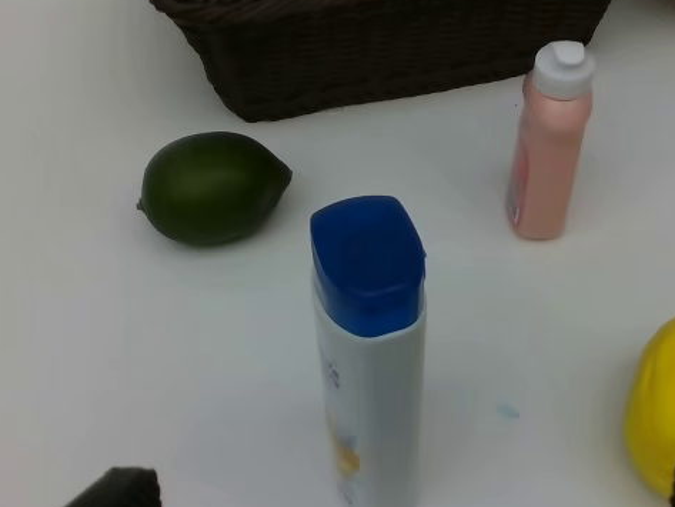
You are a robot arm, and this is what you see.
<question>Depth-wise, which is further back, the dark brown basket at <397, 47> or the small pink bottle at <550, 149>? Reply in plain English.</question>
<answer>Looking at the dark brown basket at <397, 47> and the small pink bottle at <550, 149>, the one further back is the dark brown basket.</answer>
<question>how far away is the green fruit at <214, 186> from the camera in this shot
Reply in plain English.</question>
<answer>The green fruit at <214, 186> has a depth from the camera of 45.3 cm.</answer>
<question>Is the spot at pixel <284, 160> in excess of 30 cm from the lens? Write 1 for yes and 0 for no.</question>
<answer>1</answer>
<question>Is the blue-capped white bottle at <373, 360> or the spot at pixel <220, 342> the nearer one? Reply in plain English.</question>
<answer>Comparing the blue-capped white bottle at <373, 360> with the spot at pixel <220, 342>, the nearer to the camera is the blue-capped white bottle at <373, 360>.</answer>
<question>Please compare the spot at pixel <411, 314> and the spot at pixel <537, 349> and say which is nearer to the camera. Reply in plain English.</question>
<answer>Depth-wise, of the spot at pixel <411, 314> and the spot at pixel <537, 349>, the nearer is the spot at pixel <411, 314>.</answer>
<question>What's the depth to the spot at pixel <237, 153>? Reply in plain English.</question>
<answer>The spot at pixel <237, 153> has a depth from the camera of 46.0 cm.</answer>
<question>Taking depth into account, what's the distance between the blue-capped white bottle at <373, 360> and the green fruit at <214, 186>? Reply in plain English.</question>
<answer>From the blue-capped white bottle at <373, 360> to the green fruit at <214, 186> it is 21.1 cm.</answer>
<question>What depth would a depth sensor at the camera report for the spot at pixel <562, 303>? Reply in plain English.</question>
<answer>In this image, the depth of the spot at pixel <562, 303> is roughly 45.6 cm.</answer>
